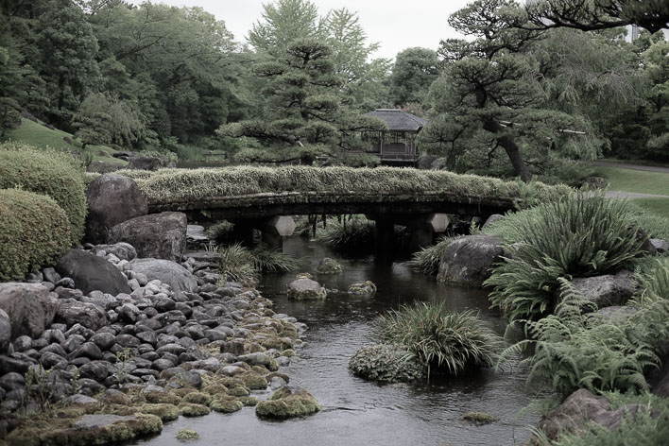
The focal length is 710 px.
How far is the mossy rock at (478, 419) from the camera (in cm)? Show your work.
Edges: (462, 418), (497, 419)
True span ≈ 35.6 cm
Apparent span = sqrt((497 - 462)^2 + (419 - 418)^2) = 35 px
Depth = focal length * true span / apparent span = 710 * 35.6 / 35 = 722.2 cm
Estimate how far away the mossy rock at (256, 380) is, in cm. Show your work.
Edges: (242, 380), (267, 380)
True span ≈ 29.0 cm
Apparent span = 267 - 242 = 25 px
Depth = focal length * true span / apparent span = 710 * 29.0 / 25 = 823.6 cm
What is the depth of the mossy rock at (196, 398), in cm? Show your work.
Edges: (182, 397), (211, 400)
True span ≈ 30.2 cm
Apparent span = sqrt((211 - 182)^2 + (400 - 397)^2) = 29 px
Depth = focal length * true span / apparent span = 710 * 30.2 / 29 = 739.4 cm
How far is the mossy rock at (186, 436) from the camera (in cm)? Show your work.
Edges: (176, 437), (198, 434)
True span ≈ 21.4 cm
Apparent span = sqrt((198 - 176)^2 + (437 - 434)^2) = 22 px
Depth = focal length * true span / apparent span = 710 * 21.4 / 22 = 690.6 cm
